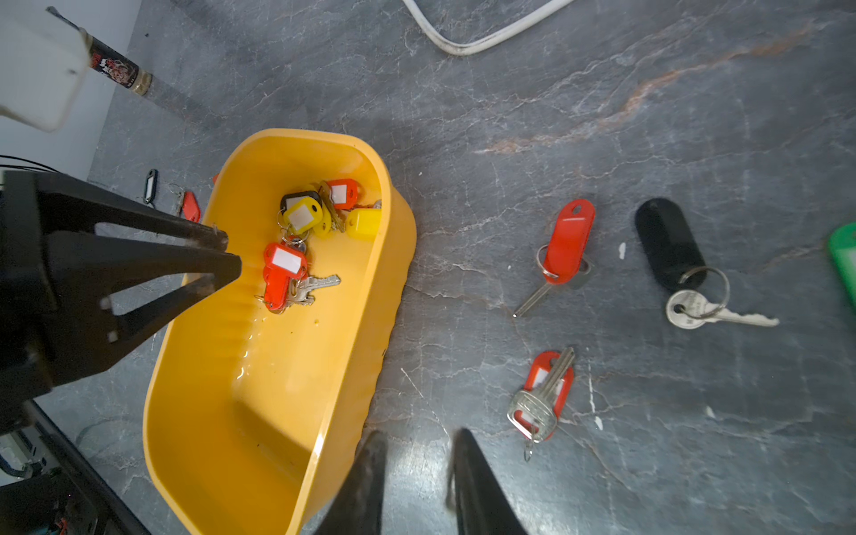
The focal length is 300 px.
Q1. Approaching the round-headed black-tagged key seen at (670, 246) to sweep it apart from the red-tagged key seen at (343, 188): come at it from the right or left, in camera terms?
A1. left

Q2. Is the x-value of the red-tagged key seen at (343, 188) larger than that of the red tag seen at (569, 240) in the image?
A2. no

Q3. Would the round-headed black-tagged key seen at (670, 246) have to move rightward in the picture to reach its centre?
A3. no

